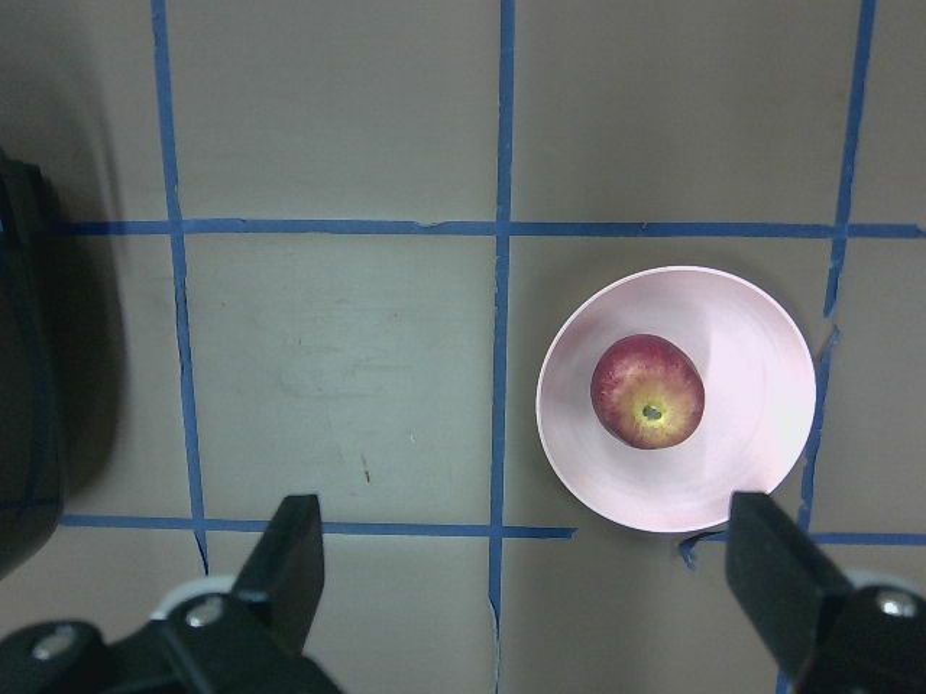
Projected onto the approach axis, the distance from the fingertips to the bowl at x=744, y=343 comes to 33.7 centimetres.
Compared with the jaws, the bowl is off to the right.
In the left-right direction, the apple is displaced from the claw by 9.3 centimetres right.
Along where the gripper points, the separation between its tips and the apple is 27.2 centimetres.
